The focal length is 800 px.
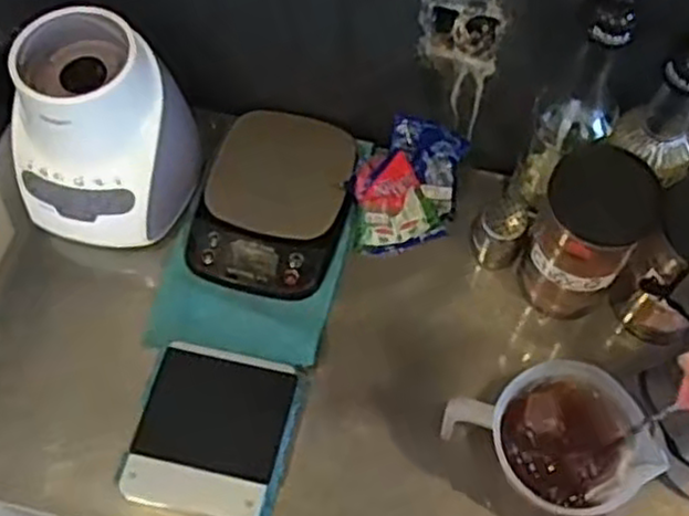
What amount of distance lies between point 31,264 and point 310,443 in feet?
1.138

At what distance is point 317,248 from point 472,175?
0.634ft

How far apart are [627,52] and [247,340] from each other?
0.432 m

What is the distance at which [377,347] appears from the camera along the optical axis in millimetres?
790

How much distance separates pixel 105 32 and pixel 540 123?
406mm

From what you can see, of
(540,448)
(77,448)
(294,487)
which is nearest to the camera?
(540,448)

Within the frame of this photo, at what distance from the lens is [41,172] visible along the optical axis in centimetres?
77.2

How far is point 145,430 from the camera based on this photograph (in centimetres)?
73.5

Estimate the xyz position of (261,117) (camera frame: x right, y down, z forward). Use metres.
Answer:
(-0.090, -0.153, 0.872)

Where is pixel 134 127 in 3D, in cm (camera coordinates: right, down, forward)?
(-19.9, -12.4, 76.5)

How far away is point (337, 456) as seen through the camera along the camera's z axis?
2.420 ft

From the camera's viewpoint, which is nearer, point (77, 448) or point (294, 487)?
point (294, 487)

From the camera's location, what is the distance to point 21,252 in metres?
0.836

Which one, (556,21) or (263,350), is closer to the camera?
(556,21)

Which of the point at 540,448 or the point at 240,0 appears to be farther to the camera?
the point at 240,0

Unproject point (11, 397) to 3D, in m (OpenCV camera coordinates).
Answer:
(-0.319, 0.133, 0.782)

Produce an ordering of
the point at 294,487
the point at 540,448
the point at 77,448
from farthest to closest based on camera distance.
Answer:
the point at 77,448
the point at 294,487
the point at 540,448

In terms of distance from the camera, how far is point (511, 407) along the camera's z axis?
62.8cm

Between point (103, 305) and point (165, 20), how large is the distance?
32.6 centimetres

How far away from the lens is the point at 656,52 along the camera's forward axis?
2.092 feet

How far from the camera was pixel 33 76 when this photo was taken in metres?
0.736

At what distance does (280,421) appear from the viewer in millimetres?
740
